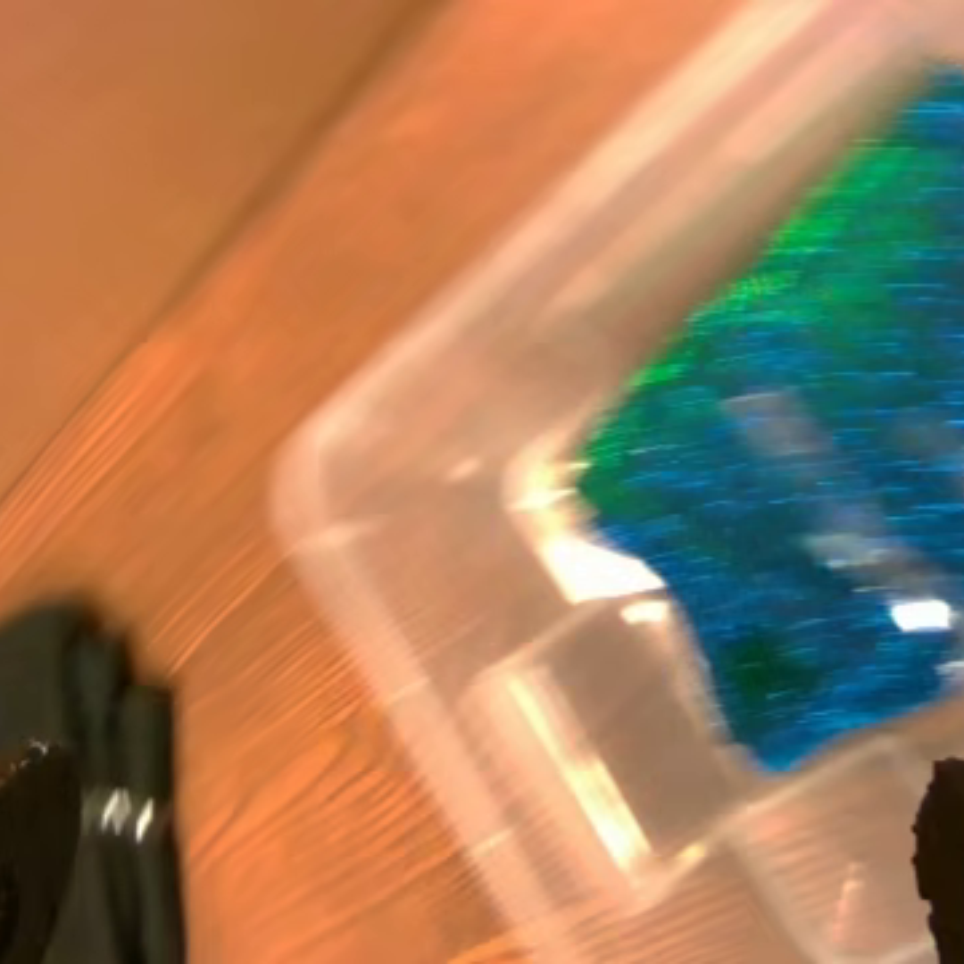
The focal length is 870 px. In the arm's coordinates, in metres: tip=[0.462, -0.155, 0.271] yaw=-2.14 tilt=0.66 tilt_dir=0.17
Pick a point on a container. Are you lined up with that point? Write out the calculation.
Container: pixel (660, 855)
Where the gripper would land, going straight down: (813, 583)
Error right in the image ≈ -0.062 m
Error up in the image ≈ -0.119 m
Image right, in the arm's axes = (cos(yaw), sin(yaw)) = (cos(-2.14), sin(-2.14)) = (-0.539, -0.842)
Image up, in the arm's axes = (-sin(yaw), cos(yaw)) = (0.842, -0.539)
Move = error right * image right + error up * image up = -0.062 * (-0.539, -0.842) + (-0.119) * (0.842, -0.539) = (-0.067, 0.116) m
Target = tip + move = (0.462, -0.155) + (-0.067, 0.116) = (0.395, -0.039) m
Length of the move = sqrt((-0.067)^2 + 0.116^2) = 0.134 m
Lined up (within 0.02 m)? 0.134 >= 0.02, so no
